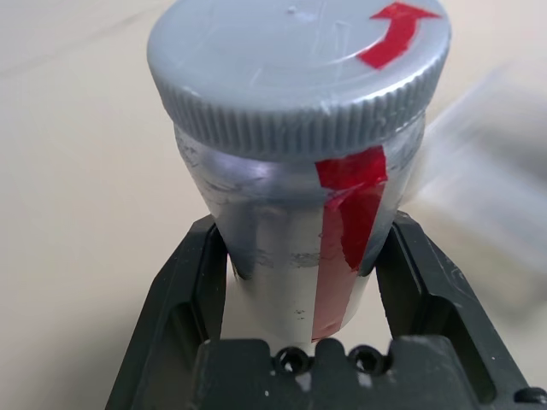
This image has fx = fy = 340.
The distance from the camera to the capped bottle at <300, 172> is 56 millimeters.
From where the picture was taken, the surface at <66, 375> is about 155 millimeters away.
The surface at <323, 272> appears at a camera distance of 85 millimeters.
As the crow flies, the surface at <323, 272> to the capped bottle at <300, 172> is 37 millimeters.
Measured from the camera, the surface at <379, 196> is 65 millimeters away.
